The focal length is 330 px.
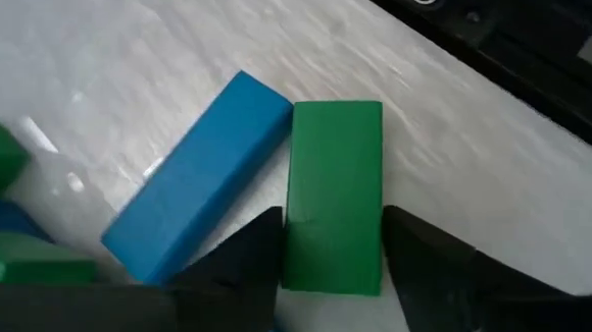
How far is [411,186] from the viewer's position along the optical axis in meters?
0.108

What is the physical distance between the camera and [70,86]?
0.137m

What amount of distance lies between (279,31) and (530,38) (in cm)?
8.7

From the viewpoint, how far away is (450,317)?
64 millimetres

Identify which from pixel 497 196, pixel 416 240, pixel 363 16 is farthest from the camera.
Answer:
pixel 363 16

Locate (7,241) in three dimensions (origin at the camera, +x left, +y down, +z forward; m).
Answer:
(0.080, 0.021, 0.090)

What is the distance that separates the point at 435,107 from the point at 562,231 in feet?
0.174

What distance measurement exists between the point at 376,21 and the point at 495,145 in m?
0.061

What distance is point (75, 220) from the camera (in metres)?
0.122

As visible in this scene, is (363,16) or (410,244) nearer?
(410,244)

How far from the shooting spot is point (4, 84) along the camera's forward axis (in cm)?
14.2

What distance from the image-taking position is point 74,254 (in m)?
0.103

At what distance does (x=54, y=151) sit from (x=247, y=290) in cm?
11.2

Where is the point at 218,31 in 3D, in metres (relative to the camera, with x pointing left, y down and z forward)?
(0.031, -0.054, 0.132)

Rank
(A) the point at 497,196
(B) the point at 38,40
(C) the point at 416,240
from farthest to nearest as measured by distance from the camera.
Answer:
(B) the point at 38,40 → (A) the point at 497,196 → (C) the point at 416,240

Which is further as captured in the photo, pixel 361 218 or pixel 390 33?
pixel 390 33

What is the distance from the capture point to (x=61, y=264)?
0.093m

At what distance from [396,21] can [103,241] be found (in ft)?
0.415

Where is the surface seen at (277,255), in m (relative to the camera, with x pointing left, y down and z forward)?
(0.005, 0.026, 0.095)

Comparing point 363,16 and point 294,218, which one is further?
point 363,16

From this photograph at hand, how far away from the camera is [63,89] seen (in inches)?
5.38

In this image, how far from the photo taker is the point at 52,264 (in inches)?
3.55

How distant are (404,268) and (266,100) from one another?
0.064 m
